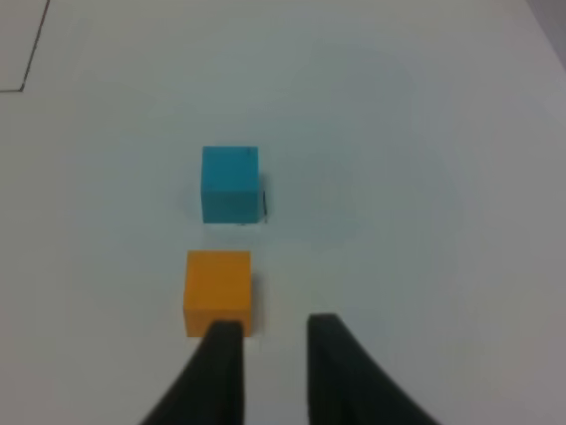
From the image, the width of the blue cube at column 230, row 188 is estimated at 0.04 m.
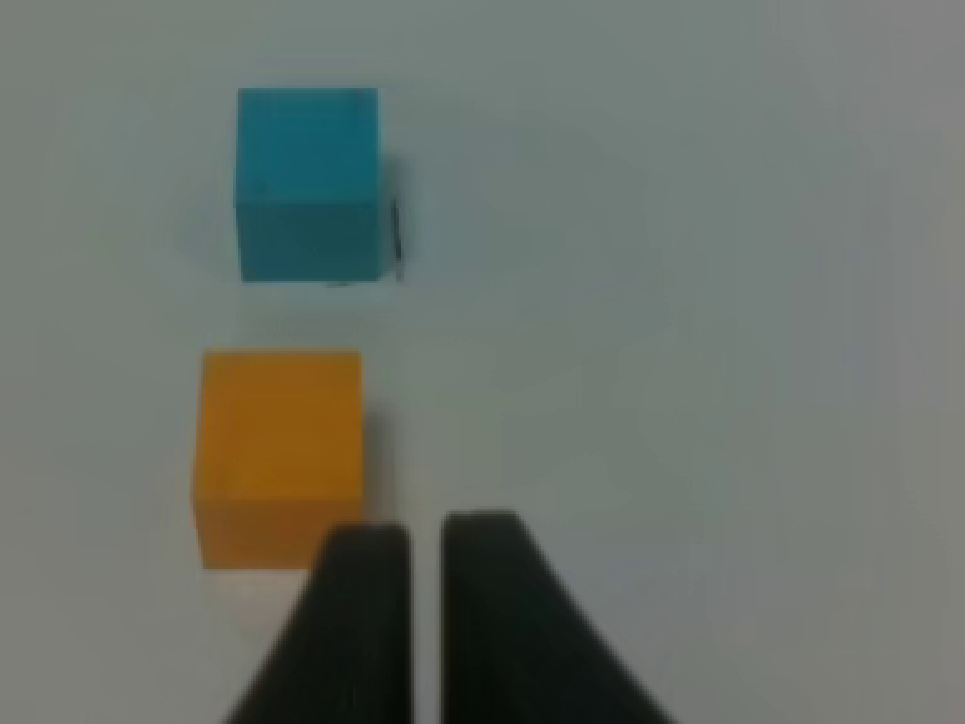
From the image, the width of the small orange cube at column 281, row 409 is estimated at 0.04 m.
